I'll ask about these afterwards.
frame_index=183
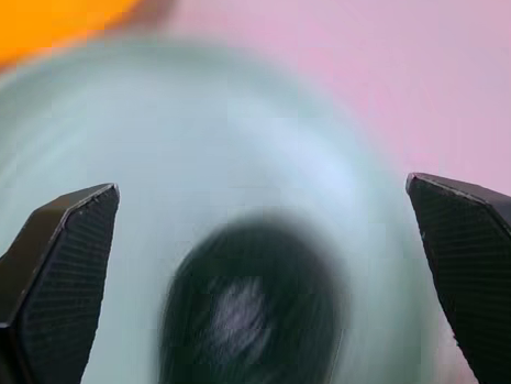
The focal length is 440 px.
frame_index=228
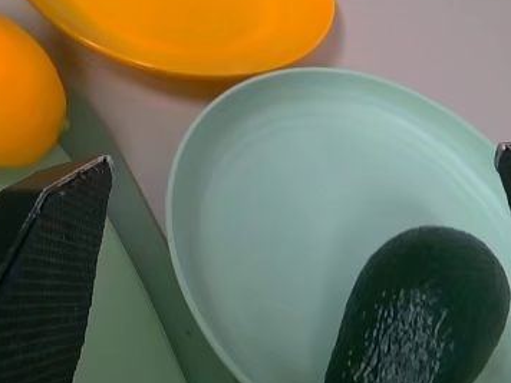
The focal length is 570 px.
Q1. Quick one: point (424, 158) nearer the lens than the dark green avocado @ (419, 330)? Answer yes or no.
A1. No.

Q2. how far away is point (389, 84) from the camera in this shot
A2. 0.307 m.

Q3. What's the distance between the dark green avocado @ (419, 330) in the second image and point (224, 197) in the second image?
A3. 0.096 m.

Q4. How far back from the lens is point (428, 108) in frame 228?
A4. 0.308 m.

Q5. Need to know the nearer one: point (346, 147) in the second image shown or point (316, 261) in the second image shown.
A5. Point (316, 261) in the second image shown.

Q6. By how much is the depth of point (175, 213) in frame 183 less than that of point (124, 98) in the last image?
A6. 0.103 m.

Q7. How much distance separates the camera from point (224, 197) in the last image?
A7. 0.249 m.

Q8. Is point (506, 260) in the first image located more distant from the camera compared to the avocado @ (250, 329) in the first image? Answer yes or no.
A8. No.

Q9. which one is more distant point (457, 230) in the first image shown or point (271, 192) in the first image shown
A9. Point (271, 192) in the first image shown.

